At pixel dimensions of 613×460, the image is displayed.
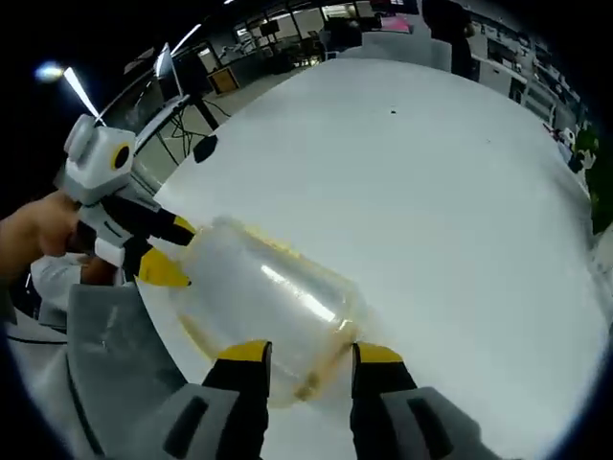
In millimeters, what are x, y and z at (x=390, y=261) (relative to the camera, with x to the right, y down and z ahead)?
(89, 18, 203)

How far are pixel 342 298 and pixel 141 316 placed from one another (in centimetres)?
36.1

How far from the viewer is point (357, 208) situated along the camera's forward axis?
243 millimetres

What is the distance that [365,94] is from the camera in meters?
0.392

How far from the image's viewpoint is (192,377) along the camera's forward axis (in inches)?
7.64

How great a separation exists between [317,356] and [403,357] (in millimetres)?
85

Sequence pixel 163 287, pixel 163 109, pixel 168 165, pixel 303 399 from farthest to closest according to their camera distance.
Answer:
pixel 168 165 > pixel 163 109 > pixel 163 287 > pixel 303 399

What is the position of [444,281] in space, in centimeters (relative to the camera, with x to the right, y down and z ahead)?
(14.5, 3.9, 17.5)

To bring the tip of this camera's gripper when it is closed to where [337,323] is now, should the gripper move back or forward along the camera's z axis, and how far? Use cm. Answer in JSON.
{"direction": "forward", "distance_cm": 6.0}

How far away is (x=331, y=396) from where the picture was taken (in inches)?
6.11

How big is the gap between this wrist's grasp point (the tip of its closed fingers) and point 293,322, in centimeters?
8.1

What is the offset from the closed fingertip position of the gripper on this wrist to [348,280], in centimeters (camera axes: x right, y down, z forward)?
(3.1, -1.7, 7.9)

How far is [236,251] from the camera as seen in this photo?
0.262 meters

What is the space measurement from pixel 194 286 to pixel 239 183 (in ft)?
0.620

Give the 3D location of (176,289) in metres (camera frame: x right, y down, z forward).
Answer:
(-0.207, 0.072, 0.266)

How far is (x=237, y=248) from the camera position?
0.867 ft

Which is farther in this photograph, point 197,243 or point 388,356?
point 197,243

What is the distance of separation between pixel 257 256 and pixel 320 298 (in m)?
0.098

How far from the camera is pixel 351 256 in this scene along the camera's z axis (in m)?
0.218

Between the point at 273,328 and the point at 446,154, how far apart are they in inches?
13.96

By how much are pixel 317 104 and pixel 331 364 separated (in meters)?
0.515

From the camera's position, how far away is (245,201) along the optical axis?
0.304 meters

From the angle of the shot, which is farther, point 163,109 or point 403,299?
point 163,109

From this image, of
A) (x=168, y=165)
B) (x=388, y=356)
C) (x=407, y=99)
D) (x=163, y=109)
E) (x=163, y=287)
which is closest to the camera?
(x=388, y=356)

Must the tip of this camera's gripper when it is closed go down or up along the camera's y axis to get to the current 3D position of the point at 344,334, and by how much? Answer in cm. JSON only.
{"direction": "down", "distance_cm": 3.3}

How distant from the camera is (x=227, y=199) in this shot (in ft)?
1.053

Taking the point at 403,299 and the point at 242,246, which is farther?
the point at 242,246
